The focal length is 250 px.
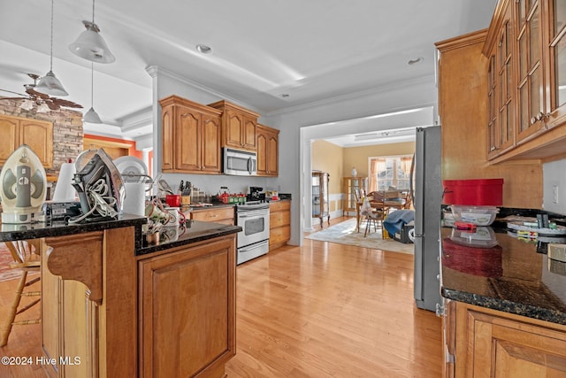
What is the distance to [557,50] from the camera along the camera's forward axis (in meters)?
0.85

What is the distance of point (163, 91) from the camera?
3357mm

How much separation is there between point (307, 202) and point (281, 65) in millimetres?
3972

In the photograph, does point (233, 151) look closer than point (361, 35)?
No

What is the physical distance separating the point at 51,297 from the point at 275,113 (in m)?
4.47

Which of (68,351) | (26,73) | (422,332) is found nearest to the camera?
(68,351)

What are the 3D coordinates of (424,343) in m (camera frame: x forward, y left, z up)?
(1.84, -1.06, -1.15)

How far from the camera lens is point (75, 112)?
5.25m

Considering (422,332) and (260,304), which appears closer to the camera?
(422,332)

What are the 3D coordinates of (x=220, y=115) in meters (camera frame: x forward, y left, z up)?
(3.78, 0.96, 1.13)

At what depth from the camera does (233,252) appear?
4.79ft

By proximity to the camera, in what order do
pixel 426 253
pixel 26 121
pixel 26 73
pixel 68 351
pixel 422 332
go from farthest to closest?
pixel 26 121 > pixel 26 73 > pixel 426 253 > pixel 422 332 > pixel 68 351

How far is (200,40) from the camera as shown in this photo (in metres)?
2.68

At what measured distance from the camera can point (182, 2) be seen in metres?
2.11

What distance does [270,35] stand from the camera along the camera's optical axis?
2.62 metres

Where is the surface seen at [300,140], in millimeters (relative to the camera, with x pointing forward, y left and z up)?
(4840, -341, 961)

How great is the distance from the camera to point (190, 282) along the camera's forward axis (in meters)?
1.22

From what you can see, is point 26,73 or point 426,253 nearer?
point 426,253

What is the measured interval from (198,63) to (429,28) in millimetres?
2666

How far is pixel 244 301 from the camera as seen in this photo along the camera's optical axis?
8.14 ft

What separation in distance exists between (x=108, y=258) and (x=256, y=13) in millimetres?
2349

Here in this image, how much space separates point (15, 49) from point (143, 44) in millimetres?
1600

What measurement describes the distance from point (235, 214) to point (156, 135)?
154 cm
